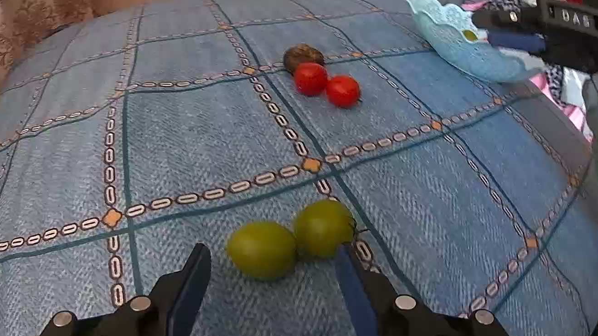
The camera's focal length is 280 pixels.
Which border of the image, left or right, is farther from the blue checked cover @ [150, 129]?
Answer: Right
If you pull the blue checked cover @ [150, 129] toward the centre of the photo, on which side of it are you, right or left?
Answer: Right
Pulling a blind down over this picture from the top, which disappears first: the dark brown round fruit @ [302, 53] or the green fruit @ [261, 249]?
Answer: The dark brown round fruit
